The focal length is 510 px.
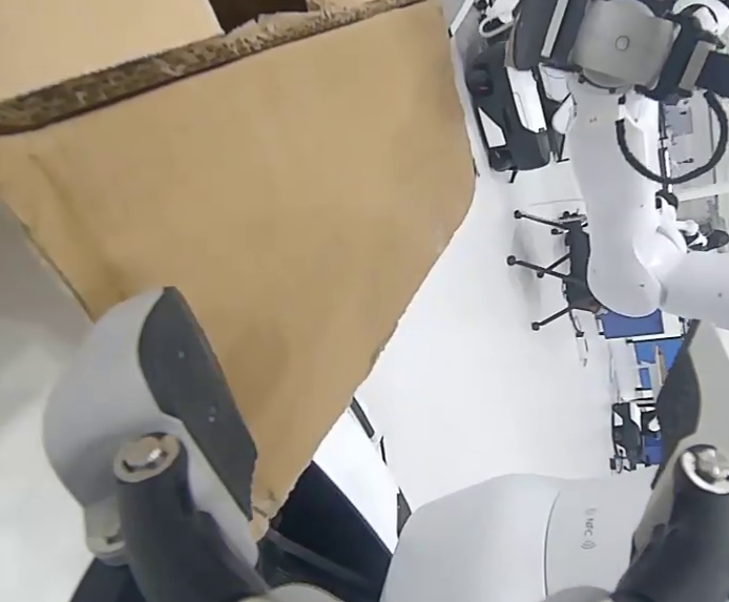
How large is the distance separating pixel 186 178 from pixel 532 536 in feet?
1.41

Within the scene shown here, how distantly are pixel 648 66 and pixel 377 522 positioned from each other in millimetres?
824

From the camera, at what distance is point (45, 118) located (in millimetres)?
106

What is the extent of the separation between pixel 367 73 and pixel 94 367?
0.18 meters

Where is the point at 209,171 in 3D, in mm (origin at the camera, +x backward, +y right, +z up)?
(-136, -40, 34)

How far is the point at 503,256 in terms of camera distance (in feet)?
9.50

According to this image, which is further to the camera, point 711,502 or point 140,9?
point 140,9

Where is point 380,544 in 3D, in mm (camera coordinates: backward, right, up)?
(-834, 27, -407)

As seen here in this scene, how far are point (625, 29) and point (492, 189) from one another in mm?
2703

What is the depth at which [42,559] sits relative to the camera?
0.24m

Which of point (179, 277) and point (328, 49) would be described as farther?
point (328, 49)

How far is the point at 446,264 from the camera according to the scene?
226.9 centimetres

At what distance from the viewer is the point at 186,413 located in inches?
3.63

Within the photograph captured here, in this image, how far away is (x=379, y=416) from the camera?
1.66 metres

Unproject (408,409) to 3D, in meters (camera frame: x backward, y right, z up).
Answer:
(-1.824, 0.161, -0.394)

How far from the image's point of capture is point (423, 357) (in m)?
1.98

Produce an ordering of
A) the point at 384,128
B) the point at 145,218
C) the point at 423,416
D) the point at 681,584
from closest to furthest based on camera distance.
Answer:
the point at 681,584
the point at 145,218
the point at 384,128
the point at 423,416

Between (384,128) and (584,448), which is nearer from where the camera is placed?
(384,128)

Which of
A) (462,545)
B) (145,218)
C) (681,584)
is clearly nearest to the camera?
(681,584)

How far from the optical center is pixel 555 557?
1.318 ft

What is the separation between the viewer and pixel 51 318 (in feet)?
0.86

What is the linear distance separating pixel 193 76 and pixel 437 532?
0.47 m

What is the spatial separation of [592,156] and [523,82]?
2.50 m
